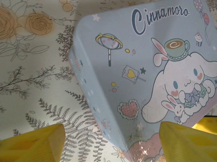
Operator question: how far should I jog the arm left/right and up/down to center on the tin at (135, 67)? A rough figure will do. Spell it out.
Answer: Two centimetres right, three centimetres up
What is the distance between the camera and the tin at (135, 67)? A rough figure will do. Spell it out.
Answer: Eleven centimetres
